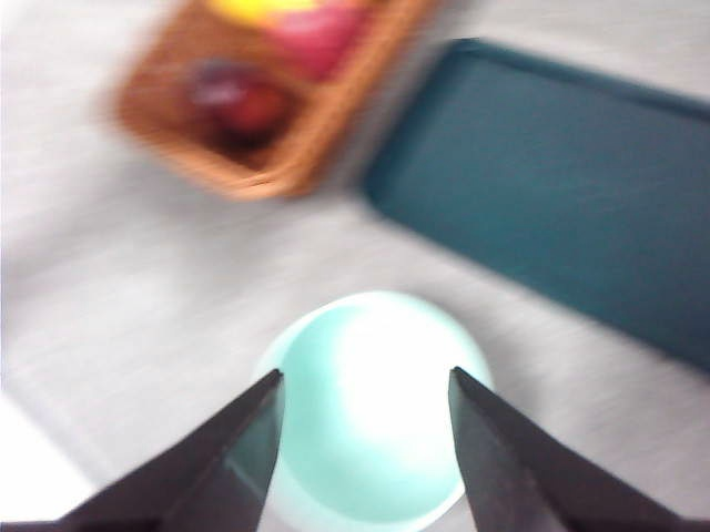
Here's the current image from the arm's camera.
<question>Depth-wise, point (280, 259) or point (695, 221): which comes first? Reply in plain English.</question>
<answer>Point (695, 221) sits closer.</answer>
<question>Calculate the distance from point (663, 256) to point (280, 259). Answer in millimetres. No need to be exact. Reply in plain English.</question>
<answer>approx 242 millimeters</answer>
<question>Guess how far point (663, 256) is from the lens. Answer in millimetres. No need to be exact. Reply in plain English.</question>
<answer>Roughly 285 millimeters.</answer>
